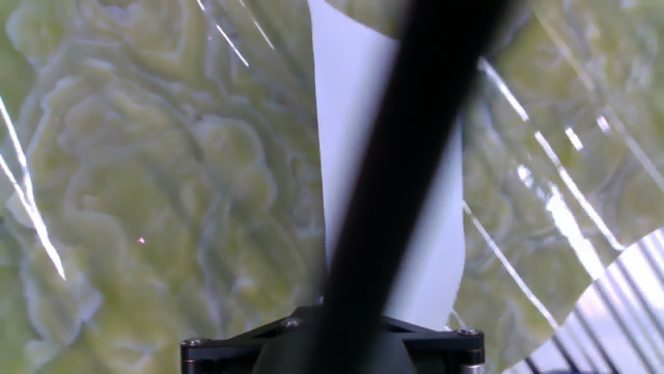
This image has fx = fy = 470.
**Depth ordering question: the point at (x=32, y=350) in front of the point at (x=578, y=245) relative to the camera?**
yep

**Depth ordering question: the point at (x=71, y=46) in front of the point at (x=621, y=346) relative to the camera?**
yep

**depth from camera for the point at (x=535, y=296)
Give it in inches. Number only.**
19.4

